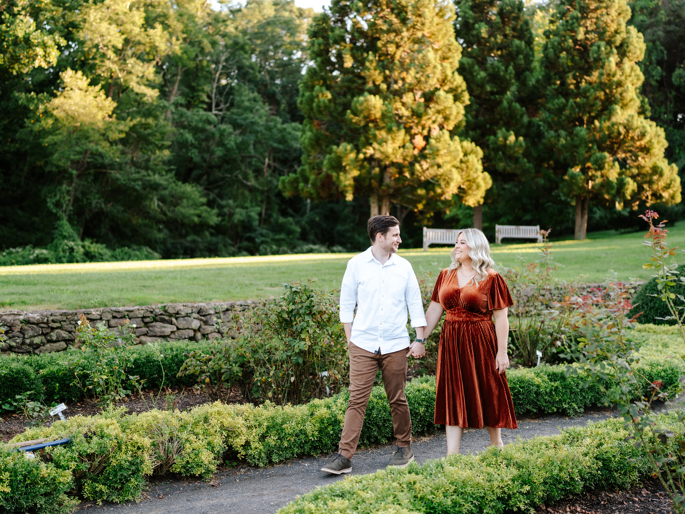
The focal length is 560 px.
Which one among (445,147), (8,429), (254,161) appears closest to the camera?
(8,429)

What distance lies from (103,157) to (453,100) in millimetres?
12993

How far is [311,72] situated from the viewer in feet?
69.5

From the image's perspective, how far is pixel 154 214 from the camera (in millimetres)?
22506

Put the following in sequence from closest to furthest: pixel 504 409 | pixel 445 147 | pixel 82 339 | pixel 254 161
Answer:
pixel 504 409
pixel 82 339
pixel 445 147
pixel 254 161

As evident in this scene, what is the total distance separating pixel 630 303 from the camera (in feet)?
23.6

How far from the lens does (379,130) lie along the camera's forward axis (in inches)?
775

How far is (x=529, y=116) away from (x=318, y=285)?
19.2 meters

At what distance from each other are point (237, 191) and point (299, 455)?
23.8 m

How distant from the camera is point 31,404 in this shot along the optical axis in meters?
4.92

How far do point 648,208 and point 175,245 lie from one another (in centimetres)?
1975

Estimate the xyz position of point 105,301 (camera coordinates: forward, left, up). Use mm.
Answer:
(7779, 3253, -603)

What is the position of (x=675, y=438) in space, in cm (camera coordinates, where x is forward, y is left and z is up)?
(322, -194, -105)

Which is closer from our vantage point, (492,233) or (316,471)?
(316,471)

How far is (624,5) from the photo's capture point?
21.7 m

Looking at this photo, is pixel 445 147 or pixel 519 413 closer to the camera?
pixel 519 413

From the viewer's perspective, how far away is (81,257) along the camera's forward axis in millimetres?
19320

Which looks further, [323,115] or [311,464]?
[323,115]

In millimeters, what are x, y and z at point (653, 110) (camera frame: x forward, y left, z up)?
(27561, -15493, 7282)

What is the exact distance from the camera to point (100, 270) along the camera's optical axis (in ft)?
36.4

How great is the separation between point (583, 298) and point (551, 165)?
2150 cm

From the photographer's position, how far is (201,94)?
1059 inches

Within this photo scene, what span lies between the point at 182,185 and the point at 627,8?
19216 mm
